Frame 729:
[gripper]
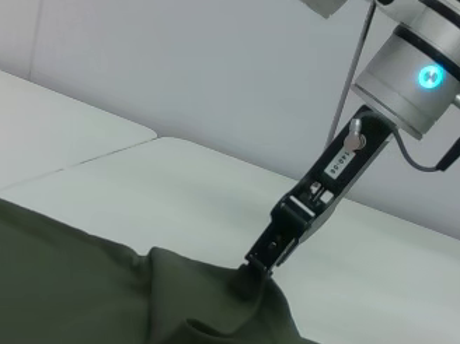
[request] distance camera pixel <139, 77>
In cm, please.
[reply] 96.7
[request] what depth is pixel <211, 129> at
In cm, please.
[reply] 94.8
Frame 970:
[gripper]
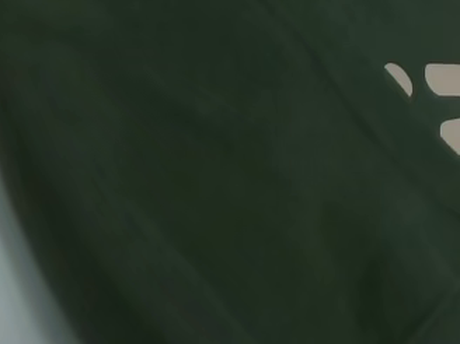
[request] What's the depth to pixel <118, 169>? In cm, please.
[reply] 20.1
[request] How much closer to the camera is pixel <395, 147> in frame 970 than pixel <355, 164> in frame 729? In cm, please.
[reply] 26.5
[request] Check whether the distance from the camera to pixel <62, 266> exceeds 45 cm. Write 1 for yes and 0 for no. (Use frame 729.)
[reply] 1
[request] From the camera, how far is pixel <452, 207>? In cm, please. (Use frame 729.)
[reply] 86.9
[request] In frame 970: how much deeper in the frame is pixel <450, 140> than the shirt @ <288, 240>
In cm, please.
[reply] 6.4
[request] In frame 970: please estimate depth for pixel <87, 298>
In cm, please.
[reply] 18.6
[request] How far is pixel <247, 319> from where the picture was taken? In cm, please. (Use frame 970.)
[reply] 20.8
